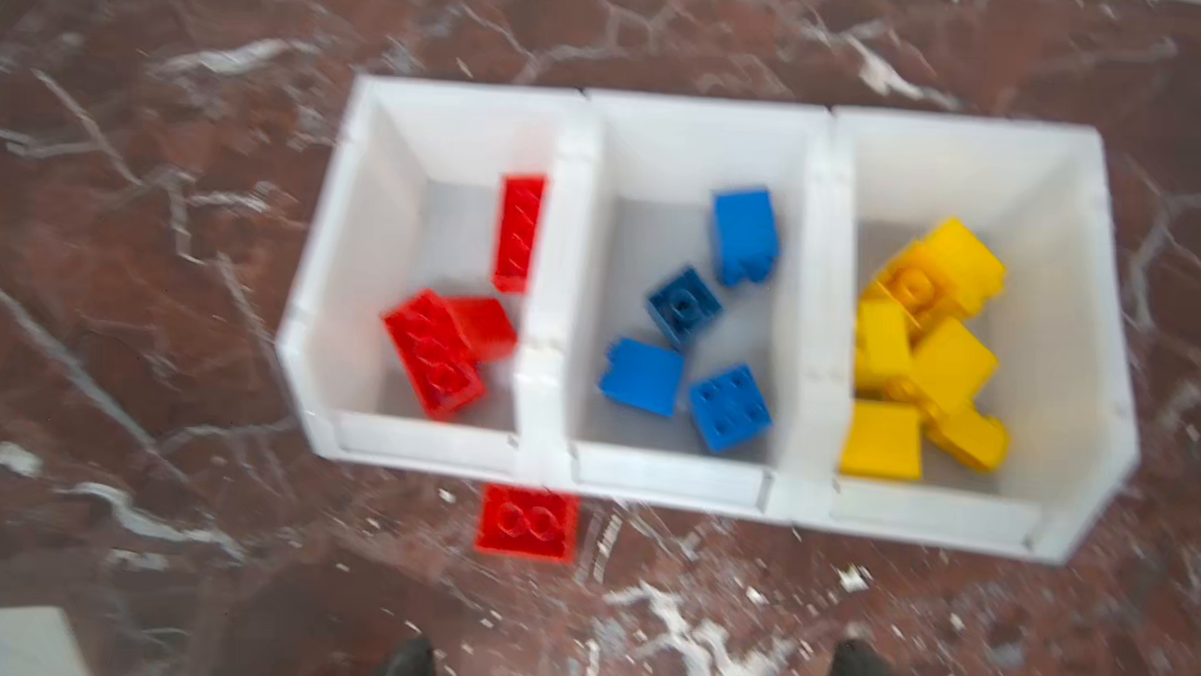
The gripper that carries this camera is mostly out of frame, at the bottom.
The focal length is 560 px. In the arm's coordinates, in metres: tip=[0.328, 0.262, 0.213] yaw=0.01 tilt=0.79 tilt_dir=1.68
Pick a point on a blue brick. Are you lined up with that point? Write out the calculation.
Blue brick: pixel (724, 397)
Spot straight below the gripper: (659, 580)
Error right in the picture ≈ 0.035 m
Error up in the picture ≈ 0.080 m
Picture right, in the arm's axes = (cos(yaw), sin(yaw)) = (cos(0.01), sin(0.01)) = (1.000, 0.010)
Picture up, in the arm's axes = (-sin(yaw), cos(yaw)) = (-0.010, 1.000)
Move = error right * picture right + error up * picture up = 0.035 * (1.000, 0.010) + 0.080 * (-0.010, 1.000) = (0.034, 0.080) m
Target = tip + move = (0.328, 0.262) + (0.034, 0.080) = (0.362, 0.342) m
Length of the move = sqrt(0.034^2 + 0.080^2) = 0.087 m
Lined up (within 0.02 m)? 0.087 >= 0.02, so no
